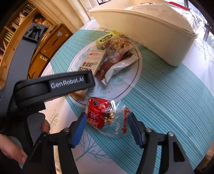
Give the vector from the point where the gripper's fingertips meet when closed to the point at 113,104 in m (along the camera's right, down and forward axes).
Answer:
(0.007, -0.020, -0.016)

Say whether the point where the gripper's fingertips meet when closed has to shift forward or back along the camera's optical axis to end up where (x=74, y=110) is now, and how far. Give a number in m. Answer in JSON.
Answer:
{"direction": "forward", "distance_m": 0.041}

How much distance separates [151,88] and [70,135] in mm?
133

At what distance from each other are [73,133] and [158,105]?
0.409 feet

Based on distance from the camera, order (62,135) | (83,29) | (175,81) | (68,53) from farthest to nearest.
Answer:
(83,29), (68,53), (175,81), (62,135)

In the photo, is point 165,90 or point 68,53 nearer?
point 165,90

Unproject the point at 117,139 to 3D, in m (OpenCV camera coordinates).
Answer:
(0.018, 0.077, 0.119)

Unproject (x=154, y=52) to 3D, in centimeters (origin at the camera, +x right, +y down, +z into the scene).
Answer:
(9.4, -8.0, 12.9)

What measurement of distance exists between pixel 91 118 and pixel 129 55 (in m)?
0.129

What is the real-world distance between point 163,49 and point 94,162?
243 millimetres

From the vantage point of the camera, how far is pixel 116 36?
151 millimetres

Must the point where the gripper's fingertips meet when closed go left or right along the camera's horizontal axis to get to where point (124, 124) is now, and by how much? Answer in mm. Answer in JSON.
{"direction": "right", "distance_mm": 24}

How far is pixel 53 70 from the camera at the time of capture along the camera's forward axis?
272mm

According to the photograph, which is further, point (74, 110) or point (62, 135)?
point (74, 110)

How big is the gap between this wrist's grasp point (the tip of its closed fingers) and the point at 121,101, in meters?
0.032

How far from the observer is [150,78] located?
12.8 centimetres

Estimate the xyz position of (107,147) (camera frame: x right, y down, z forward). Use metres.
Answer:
(0.000, 0.096, 0.120)

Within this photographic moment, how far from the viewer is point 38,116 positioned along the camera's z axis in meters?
0.061

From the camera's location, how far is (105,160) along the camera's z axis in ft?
0.368

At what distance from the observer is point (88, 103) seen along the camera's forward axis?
0.381 ft

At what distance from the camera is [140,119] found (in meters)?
0.116

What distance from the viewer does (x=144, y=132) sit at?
71 mm

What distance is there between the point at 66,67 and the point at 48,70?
167 millimetres

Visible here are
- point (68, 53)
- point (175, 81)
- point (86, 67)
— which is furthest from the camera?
point (68, 53)

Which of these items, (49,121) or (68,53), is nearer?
(49,121)

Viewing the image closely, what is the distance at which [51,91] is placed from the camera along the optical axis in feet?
0.194

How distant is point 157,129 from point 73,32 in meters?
0.867
